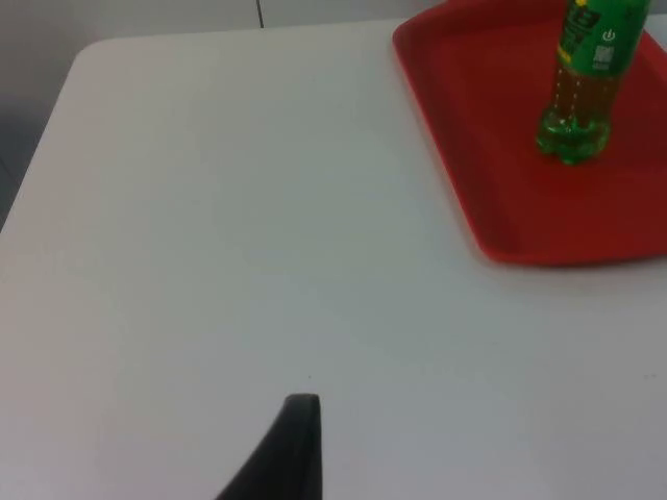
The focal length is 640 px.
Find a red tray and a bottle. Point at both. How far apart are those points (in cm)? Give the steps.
Red tray: at (477, 57), depth: about 67.2 cm
Bottle: at (600, 35), depth: about 45.9 cm
Difference in the image plane: about 6.6 cm
Depth difference = 67.2 - 45.9 = 21.3 cm
Total distance = sqrt(difference in the image plane^2 + depth difference^2) = sqrt(6.6^2 + 21.3^2) = 22.3 cm
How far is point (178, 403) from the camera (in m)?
0.436
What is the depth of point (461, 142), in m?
0.588
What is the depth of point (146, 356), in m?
0.461
